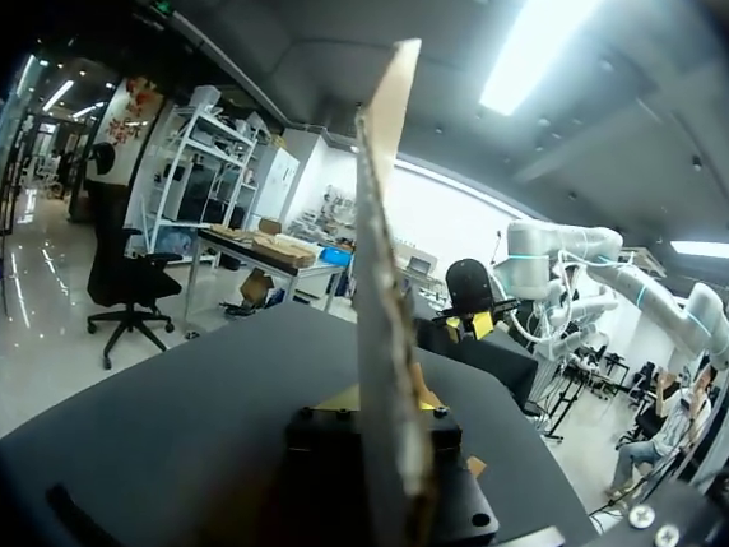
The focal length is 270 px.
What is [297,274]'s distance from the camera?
4.390 feet

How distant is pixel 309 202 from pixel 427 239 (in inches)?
91.63

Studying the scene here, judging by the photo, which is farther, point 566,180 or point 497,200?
point 497,200

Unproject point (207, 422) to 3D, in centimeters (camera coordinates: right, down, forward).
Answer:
(-18.3, 16.7, 23.3)

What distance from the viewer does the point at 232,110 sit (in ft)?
11.537

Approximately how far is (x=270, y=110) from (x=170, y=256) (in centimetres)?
356.4

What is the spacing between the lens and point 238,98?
10.965 feet

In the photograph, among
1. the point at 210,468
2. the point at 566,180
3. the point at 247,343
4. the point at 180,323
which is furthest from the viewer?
the point at 566,180

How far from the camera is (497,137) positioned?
11.002ft

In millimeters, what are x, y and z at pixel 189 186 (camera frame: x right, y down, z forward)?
(-1771, -902, 2196)

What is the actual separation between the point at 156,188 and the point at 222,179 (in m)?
1.071

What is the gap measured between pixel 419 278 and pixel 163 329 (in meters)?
3.765

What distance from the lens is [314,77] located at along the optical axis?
3.259 metres

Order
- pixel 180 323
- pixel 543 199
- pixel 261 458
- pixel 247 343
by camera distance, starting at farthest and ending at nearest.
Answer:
pixel 543 199
pixel 180 323
pixel 247 343
pixel 261 458

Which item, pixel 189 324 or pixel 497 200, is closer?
pixel 189 324

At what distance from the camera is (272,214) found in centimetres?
410.0

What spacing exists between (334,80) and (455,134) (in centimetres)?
214.2

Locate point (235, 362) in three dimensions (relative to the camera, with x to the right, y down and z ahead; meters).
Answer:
(-0.208, 0.140, 0.377)

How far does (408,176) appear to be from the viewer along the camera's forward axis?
4763 millimetres

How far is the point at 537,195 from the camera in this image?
422.9cm

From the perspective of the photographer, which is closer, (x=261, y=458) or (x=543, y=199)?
(x=261, y=458)

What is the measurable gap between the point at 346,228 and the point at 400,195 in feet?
3.884

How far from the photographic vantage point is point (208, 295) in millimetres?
2312
